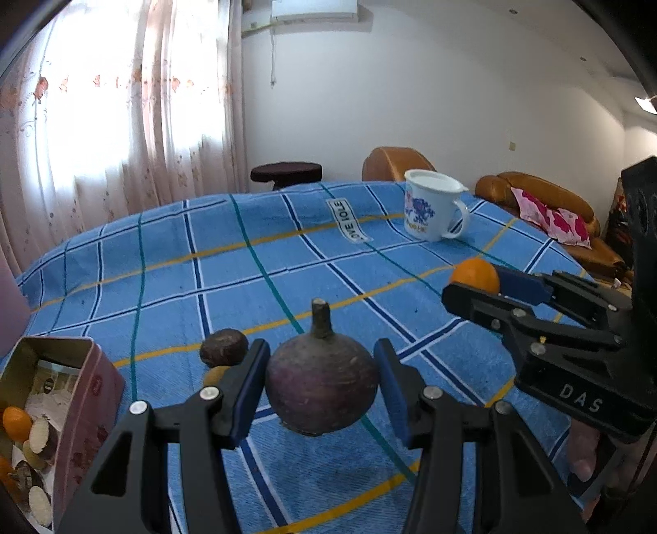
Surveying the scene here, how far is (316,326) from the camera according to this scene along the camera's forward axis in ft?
0.330

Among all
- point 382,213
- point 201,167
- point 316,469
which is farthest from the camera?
point 201,167

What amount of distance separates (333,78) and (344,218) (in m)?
2.297

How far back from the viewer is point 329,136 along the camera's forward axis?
2.136 meters

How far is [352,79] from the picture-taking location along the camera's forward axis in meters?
1.788

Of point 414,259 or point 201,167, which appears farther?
point 201,167

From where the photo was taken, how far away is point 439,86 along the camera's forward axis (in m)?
1.710

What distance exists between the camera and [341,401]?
87 millimetres

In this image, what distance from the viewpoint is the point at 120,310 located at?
22.2 centimetres

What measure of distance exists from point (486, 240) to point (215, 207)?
0.428m

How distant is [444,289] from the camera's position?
0.420 feet

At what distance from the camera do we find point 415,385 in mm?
82

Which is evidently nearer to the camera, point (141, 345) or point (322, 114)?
point (141, 345)

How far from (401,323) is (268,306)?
0.418 feet

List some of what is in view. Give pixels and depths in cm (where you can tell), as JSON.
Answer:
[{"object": "dark stool", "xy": [286, 172], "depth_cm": 186.1}, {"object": "blue checked tablecloth", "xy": [255, 279], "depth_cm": 27.6}, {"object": "open pink tin", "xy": [88, 384]}, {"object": "dark brown fruit", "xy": [224, 352], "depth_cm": 16.6}, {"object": "stem", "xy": [321, 320], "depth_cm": 10.0}]

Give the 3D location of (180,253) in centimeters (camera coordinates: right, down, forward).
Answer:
(-19.2, -3.8, 30.5)

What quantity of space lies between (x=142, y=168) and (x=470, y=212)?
1416mm

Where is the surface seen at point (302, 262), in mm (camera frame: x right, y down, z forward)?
(-23, -22, 308)
